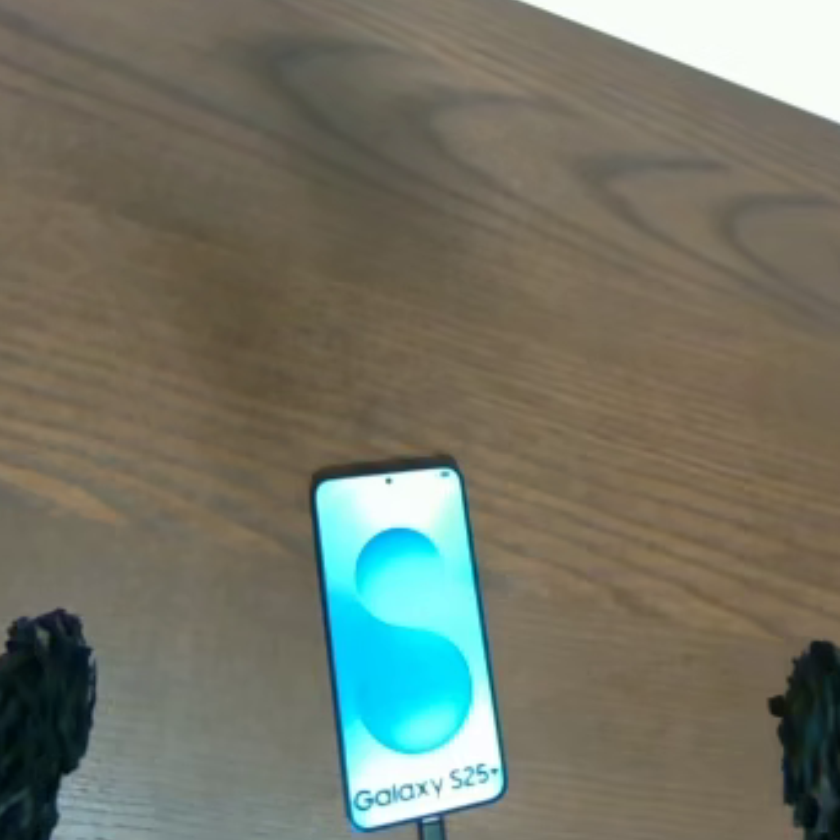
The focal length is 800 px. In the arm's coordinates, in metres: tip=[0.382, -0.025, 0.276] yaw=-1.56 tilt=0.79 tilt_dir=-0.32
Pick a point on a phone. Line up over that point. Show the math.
Phone: at (421, 752)
Going straight down, the gripper lands at: (231, 649)
Offset right in the picture: about 0.086 m
Offset up in the picture: about -0.044 m
Picture right, in the arm's axes = (cos(yaw), sin(yaw)) = (cos(-1.56), sin(-1.56)) = (0.011, -1.000)
Picture up, in the arm's axes = (-sin(yaw), cos(yaw)) = (1.000, 0.011)
Move = offset right * picture right + offset up * picture up = 0.086 * (0.011, -1.000) + (-0.044) * (1.000, 0.011) = (-0.043, -0.086) m
Target = tip + move = (0.382, -0.025) + (-0.043, -0.086) = (0.339, -0.111) m
Length of the move = sqrt((-0.043)^2 + (-0.086)^2) = 0.096 m
Lined up to begin with (within 0.02 m)? 0.096 >= 0.02, so no
